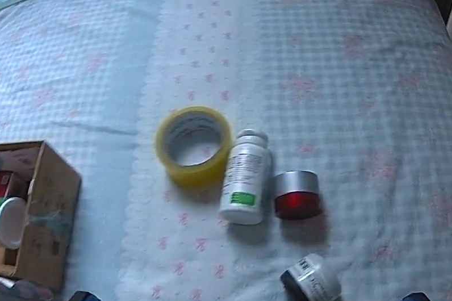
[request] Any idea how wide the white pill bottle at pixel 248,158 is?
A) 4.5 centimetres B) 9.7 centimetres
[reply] A) 4.5 centimetres
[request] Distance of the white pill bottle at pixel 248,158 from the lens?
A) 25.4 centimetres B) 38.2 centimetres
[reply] B) 38.2 centimetres
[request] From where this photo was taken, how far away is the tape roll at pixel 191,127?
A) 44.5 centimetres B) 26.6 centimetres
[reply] A) 44.5 centimetres
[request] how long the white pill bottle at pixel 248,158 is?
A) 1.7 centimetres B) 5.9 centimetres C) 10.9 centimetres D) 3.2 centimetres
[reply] C) 10.9 centimetres
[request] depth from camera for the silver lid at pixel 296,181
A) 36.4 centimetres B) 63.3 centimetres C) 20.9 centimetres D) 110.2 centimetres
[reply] A) 36.4 centimetres
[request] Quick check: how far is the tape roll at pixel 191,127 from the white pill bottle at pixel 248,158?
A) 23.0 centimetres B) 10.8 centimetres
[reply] B) 10.8 centimetres
